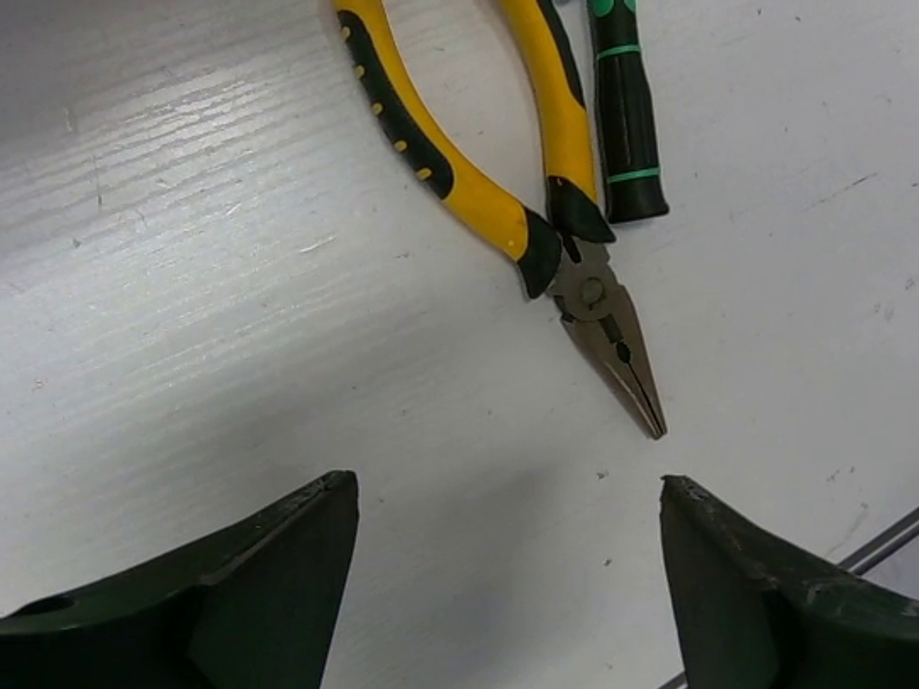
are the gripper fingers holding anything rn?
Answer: No, they're empty
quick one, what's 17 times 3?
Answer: It's 51
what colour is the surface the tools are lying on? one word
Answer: White
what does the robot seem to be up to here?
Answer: Probably picking up hand tools
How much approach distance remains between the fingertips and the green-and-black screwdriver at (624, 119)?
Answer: 11.0 cm
